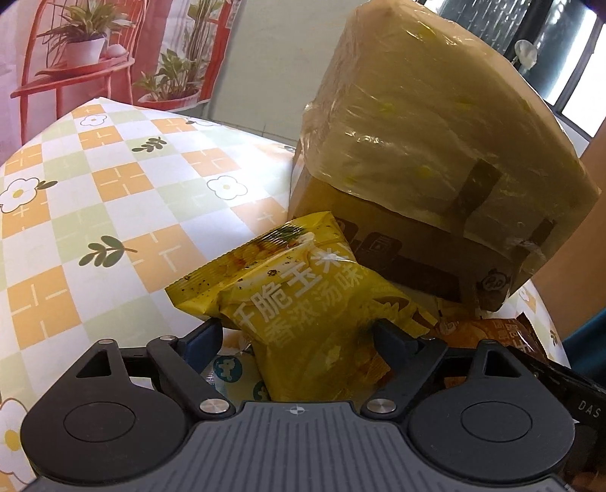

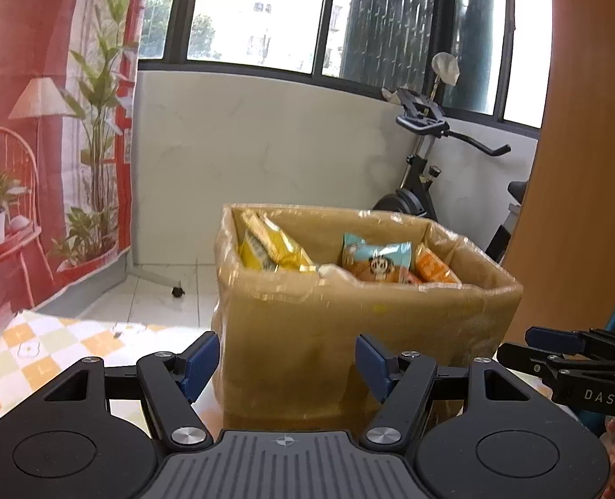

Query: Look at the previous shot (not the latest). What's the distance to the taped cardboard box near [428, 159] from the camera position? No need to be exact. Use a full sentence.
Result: Along the camera's viewing axis, the taped cardboard box near [428, 159] is 0.17 m out.
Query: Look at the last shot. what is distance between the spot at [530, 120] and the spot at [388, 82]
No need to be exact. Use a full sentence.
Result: distance from the spot at [530, 120] to the spot at [388, 82] is roughly 0.86 m
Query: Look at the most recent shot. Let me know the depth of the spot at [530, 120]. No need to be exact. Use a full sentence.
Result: The z-distance from the camera to the spot at [530, 120] is 1.17 m.
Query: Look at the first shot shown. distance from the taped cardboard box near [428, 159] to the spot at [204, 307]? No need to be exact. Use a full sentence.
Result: The direct distance between the taped cardboard box near [428, 159] and the spot at [204, 307] works out to 0.17 m.
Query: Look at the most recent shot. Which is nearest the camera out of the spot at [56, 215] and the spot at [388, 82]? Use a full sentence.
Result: Looking at the spot at [56, 215] and the spot at [388, 82], what sits nearer the lens is the spot at [56, 215].
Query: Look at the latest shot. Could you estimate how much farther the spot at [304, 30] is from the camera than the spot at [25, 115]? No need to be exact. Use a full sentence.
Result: The spot at [304, 30] is farther from the camera than the spot at [25, 115] by 0.86 m.
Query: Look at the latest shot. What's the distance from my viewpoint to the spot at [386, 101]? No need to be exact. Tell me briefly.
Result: The depth of the spot at [386, 101] is 1.62 m.
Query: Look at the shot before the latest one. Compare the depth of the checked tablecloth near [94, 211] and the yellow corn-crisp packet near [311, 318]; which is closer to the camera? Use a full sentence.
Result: The nearer to the camera, of the checked tablecloth near [94, 211] and the yellow corn-crisp packet near [311, 318], is the yellow corn-crisp packet.
